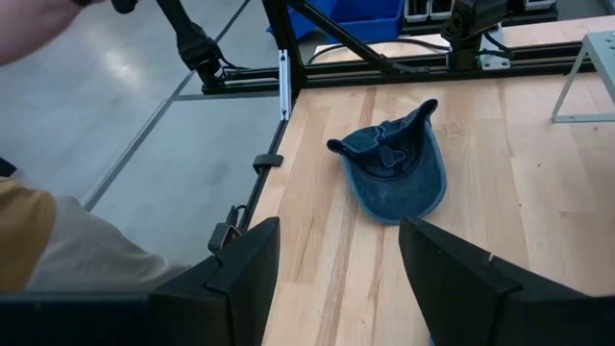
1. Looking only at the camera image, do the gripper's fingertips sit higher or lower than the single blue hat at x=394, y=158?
lower
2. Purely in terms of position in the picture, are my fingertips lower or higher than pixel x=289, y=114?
lower
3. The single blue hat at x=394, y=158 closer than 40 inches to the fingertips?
yes
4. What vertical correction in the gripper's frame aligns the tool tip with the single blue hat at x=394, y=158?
down by 4.1 inches
